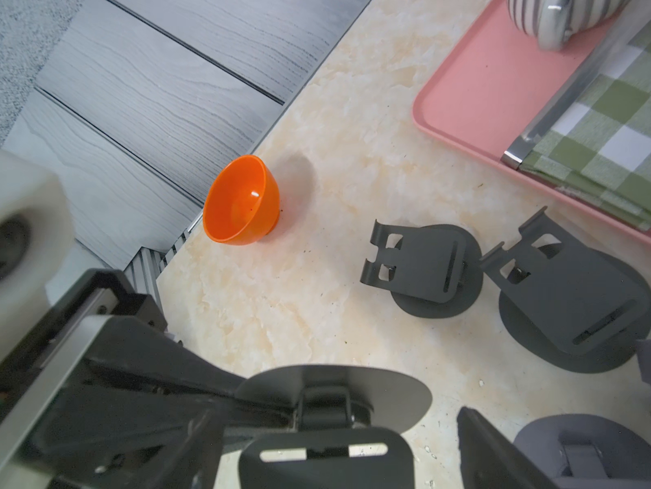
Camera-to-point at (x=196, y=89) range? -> ~49.8cm
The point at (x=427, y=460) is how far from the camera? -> ~20.1cm
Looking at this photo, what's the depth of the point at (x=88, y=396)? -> ~9.0cm
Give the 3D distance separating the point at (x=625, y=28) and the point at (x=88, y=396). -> ~36.0cm
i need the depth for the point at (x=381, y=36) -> ~38.7cm
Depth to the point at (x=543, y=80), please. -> ~24.5cm
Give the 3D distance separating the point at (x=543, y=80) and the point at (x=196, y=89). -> ~50.0cm
